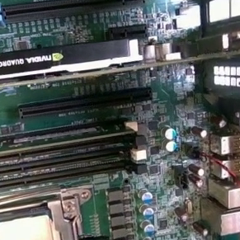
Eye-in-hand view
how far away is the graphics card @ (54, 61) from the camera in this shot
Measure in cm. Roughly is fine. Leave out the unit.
15

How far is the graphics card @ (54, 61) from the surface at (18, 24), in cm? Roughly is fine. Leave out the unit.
8

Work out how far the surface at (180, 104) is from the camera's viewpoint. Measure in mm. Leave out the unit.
245

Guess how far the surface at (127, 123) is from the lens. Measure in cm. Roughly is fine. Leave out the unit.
21

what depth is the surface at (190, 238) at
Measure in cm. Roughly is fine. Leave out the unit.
27

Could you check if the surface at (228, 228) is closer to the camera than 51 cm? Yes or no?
yes

